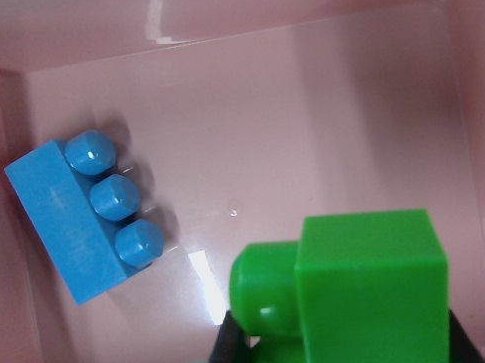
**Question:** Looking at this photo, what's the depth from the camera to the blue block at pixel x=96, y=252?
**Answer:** 0.265 metres.

